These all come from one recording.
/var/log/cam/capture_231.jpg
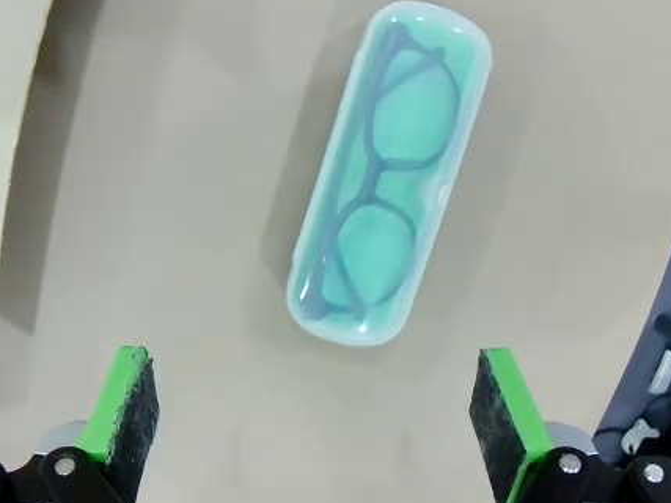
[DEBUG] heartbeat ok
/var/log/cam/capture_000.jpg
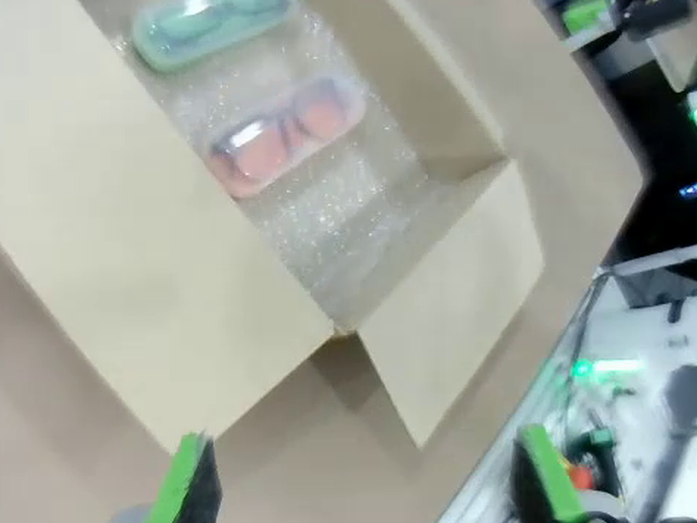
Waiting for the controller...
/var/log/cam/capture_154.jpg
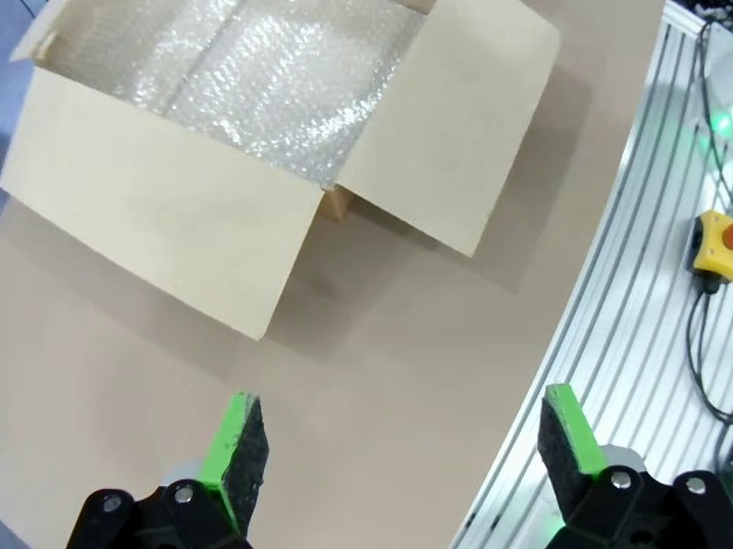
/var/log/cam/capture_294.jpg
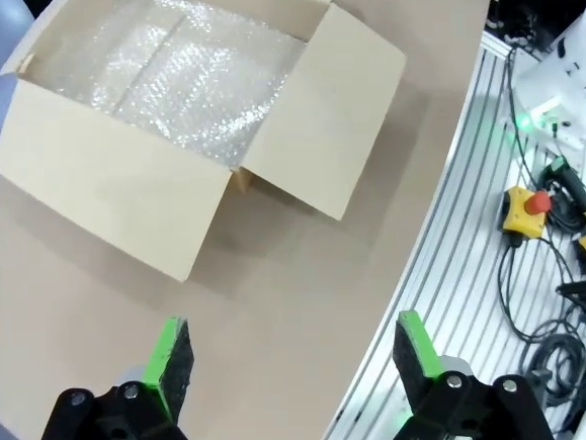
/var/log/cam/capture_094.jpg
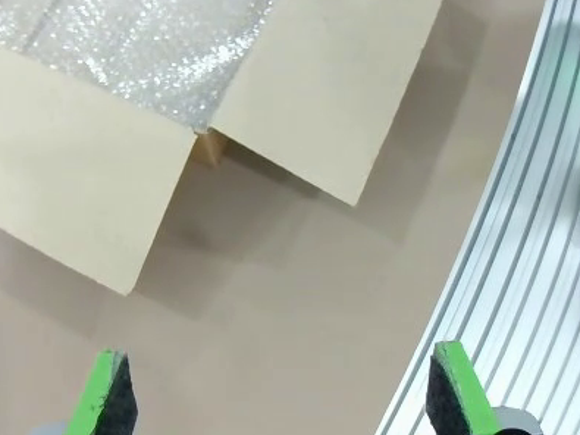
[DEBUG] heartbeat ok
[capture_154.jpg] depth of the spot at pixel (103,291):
0.46 meters
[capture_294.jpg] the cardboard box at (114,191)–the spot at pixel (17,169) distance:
0.16 meters
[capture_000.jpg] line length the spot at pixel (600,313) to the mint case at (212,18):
0.83 meters
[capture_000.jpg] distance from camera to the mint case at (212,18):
0.43 meters
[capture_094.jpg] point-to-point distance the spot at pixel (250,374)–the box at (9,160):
0.26 meters
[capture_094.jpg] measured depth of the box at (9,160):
0.37 meters
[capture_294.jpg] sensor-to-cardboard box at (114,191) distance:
0.37 meters
